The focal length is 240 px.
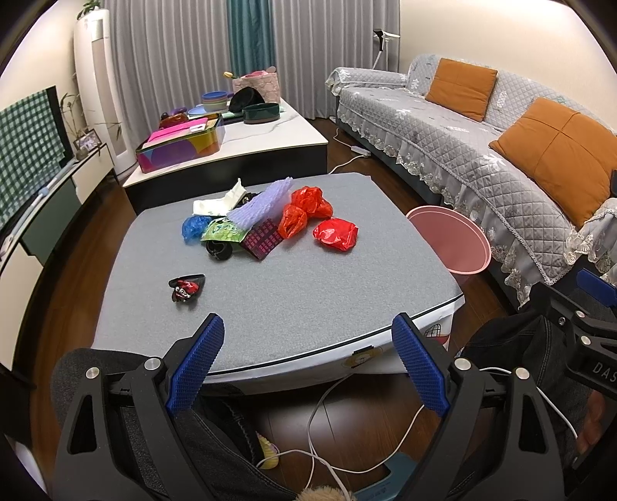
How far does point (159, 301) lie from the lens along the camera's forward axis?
1.174 ft

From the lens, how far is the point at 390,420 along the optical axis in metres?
0.45

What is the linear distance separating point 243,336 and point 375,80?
2081 mm

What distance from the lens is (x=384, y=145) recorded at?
1.19 m

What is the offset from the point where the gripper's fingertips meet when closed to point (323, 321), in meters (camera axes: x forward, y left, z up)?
(0.208, -0.022, -0.068)

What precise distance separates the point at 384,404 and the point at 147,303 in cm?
57.6

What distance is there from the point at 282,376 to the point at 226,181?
1.613ft

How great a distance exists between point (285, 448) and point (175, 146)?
79.5 cm

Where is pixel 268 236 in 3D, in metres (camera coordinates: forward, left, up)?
(0.441, 0.076, 0.029)

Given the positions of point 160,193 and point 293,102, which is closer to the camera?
point 160,193

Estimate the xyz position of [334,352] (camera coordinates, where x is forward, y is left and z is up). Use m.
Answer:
(0.308, -0.036, -0.140)

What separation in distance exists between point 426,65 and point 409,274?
197.9cm

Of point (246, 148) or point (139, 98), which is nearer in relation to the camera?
point (246, 148)

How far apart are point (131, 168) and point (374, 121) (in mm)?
1993

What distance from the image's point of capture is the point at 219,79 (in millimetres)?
1667

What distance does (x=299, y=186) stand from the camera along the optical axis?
593 mm

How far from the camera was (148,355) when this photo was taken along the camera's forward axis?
0.936 ft

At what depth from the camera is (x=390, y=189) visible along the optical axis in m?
1.17

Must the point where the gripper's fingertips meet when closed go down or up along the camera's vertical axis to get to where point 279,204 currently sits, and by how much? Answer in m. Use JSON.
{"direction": "up", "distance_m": 0.124}

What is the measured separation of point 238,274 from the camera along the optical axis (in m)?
0.40

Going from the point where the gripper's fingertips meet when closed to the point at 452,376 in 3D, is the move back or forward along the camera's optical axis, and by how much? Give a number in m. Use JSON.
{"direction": "back", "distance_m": 0.063}

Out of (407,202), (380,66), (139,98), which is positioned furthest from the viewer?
(380,66)

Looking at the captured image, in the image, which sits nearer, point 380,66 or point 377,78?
point 377,78

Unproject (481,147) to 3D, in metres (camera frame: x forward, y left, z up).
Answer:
(0.625, -0.620, 0.376)

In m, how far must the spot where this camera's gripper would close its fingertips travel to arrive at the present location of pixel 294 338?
0.21

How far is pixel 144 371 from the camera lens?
0.06 m

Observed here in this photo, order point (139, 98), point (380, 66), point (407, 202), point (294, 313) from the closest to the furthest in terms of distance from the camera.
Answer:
1. point (294, 313)
2. point (407, 202)
3. point (139, 98)
4. point (380, 66)
